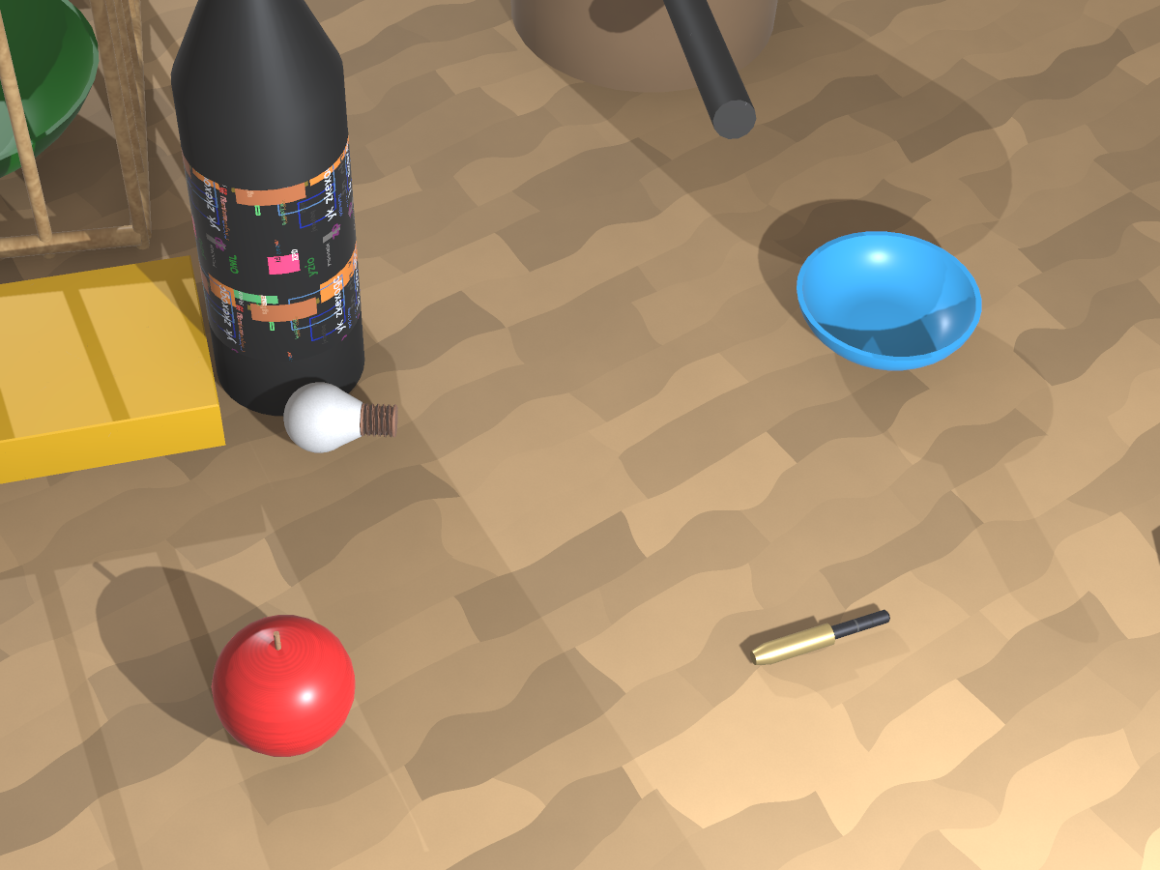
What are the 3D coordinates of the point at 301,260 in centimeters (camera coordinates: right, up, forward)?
(-12.9, 8.1, 89.3)

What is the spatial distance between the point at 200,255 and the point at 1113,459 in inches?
18.17

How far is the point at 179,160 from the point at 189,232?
0.200ft

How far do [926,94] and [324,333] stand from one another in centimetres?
42.9

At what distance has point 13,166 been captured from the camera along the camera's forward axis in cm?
103.8

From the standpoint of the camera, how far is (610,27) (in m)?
1.117

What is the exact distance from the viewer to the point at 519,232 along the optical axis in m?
1.064

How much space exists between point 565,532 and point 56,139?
1.233ft

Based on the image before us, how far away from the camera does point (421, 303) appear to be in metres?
1.025

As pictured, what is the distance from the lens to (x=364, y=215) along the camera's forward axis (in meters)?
1.069

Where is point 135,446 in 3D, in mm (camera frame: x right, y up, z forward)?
(-216, -5, 937)

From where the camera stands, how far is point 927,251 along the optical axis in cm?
102.9

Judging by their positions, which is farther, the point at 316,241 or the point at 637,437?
the point at 637,437

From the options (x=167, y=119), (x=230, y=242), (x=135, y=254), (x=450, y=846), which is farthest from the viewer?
(x=167, y=119)

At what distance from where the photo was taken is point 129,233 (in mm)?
1036

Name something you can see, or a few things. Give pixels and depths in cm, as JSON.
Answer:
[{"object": "plug", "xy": [813, 639], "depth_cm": 87.6}, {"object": "bulb", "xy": [333, 418], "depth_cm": 93.0}]

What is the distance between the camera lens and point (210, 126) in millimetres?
834

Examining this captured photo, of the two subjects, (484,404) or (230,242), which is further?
(484,404)
